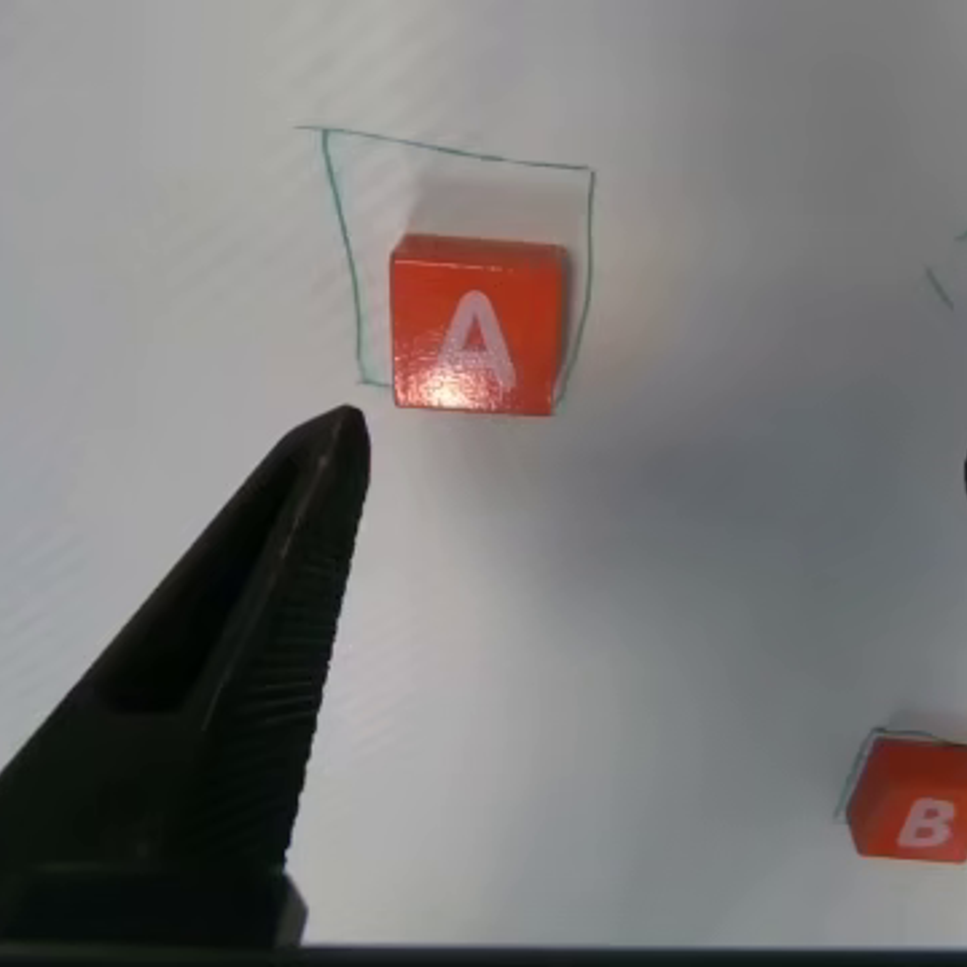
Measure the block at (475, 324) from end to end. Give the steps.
Physical size ≈ 3.1 cm
Edge pixels: (391, 319), (566, 331)
Apparent size = √((566 - 391)² + (331 - 319)²) = 175 px
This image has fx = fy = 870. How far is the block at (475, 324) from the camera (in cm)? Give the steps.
Distance from the camera = focal length · physical size / apparent size = 870 · 3.1 / 175 = 15.4 cm
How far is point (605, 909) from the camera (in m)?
0.26
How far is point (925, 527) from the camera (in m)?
0.20
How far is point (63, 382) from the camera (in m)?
0.17
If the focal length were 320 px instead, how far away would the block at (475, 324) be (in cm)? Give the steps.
Distance from the camera = focal length · physical size / apparent size = 320 · 3.1 / 175 = 5.7 cm
